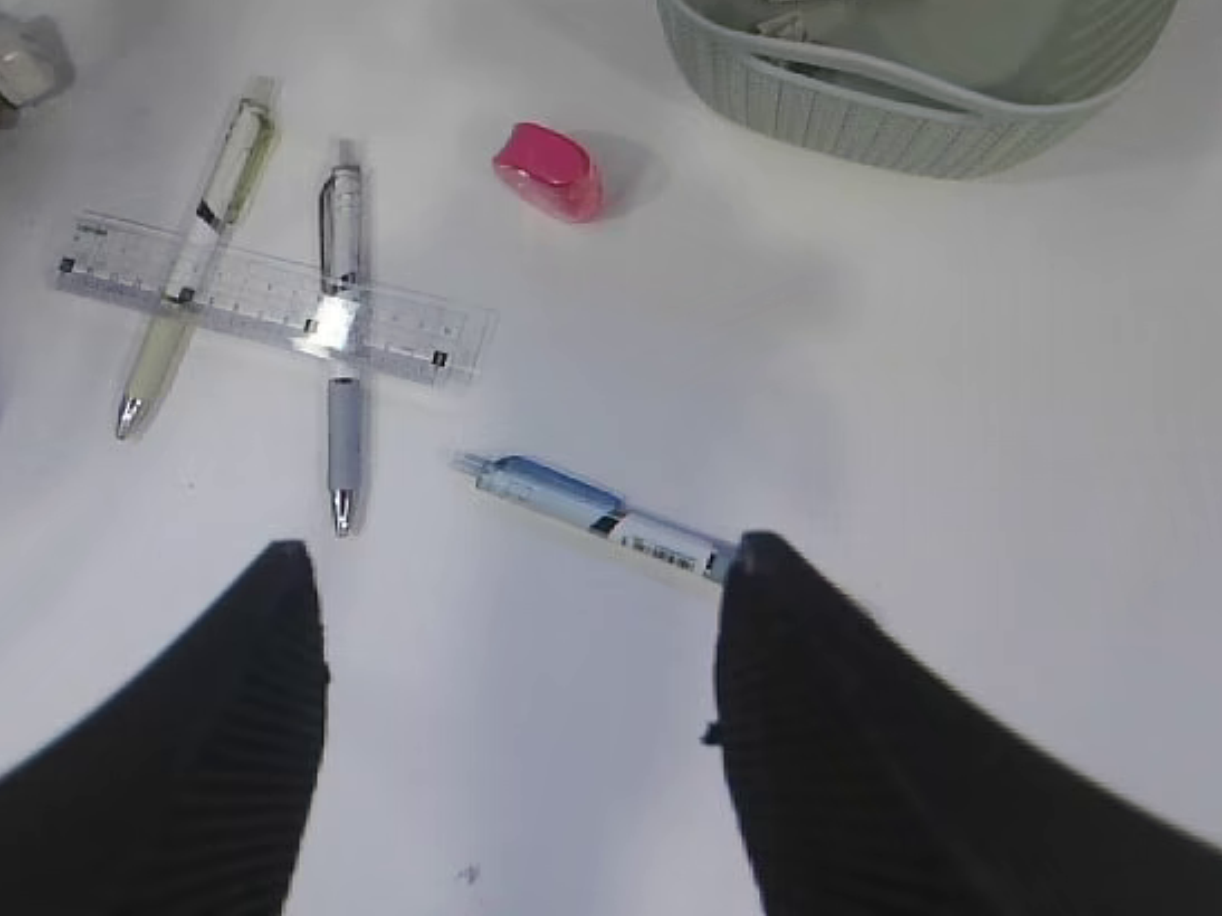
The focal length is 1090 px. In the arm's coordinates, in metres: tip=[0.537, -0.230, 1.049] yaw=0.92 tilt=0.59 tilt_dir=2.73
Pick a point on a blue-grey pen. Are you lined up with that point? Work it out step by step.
Blue-grey pen: at (514, 479)
Going straight down, the gripper lands at: (615, 522)
Gap right in the image ~ -0.034 m
Gap up in the image ~ 0.015 m
Image right, in the arm's axes = (cos(yaw), sin(yaw)) = (cos(0.92), sin(0.92)) = (0.606, 0.796)
Image up, in the arm's axes = (-sin(yaw), cos(yaw)) = (-0.796, 0.606)
Move = gap right * image right + gap up * image up = -0.034 * (0.606, 0.796) + 0.015 * (-0.796, 0.606) = (-0.033, -0.018) m
Target = tip + move = (0.537, -0.230) + (-0.033, -0.018) = (0.504, -0.248) m
Distance to move = sqrt((-0.033)**2 + (-0.018)**2) = 0.038 m
Lined up (within 0.02 m)? 0.038 >= 0.02, so no
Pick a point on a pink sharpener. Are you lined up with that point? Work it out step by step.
Pink sharpener: at (546, 166)
Going straight down, the gripper lands at: (615, 522)
Gap right in the image ~ -0.021 m
Gap up in the image ~ 0.121 m
Image right, in the arm's axes = (cos(yaw), sin(yaw)) = (cos(0.92), sin(0.92)) = (0.606, 0.796)
Image up, in the arm's axes = (-sin(yaw), cos(yaw)) = (-0.796, 0.606)
Move = gap right * image right + gap up * image up = -0.021 * (0.606, 0.796) + 0.121 * (-0.796, 0.606) = (-0.109, 0.057) m
Target = tip + move = (0.537, -0.230) + (-0.109, 0.057) = (0.428, -0.173) m
Distance to move = sqrt((-0.109)**2 + 0.057**2) = 0.123 m
Lined up (within 0.02 m)? 0.123 >= 0.02, so no
